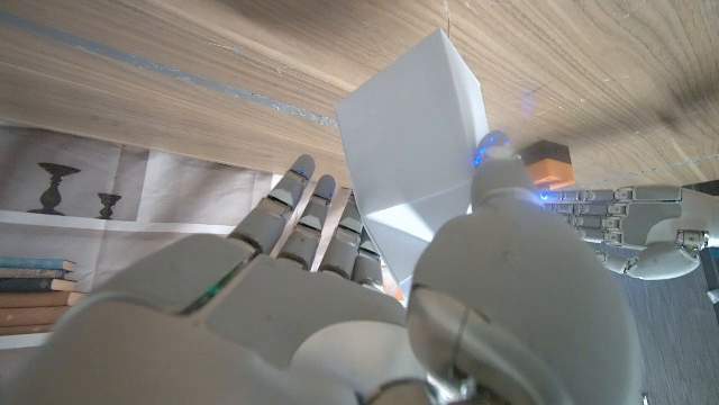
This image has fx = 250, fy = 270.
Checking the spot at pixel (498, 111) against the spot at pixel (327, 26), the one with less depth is the spot at pixel (327, 26).
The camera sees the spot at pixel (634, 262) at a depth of 35.4 centimeters.
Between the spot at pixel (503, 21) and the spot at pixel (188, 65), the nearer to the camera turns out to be the spot at pixel (503, 21).
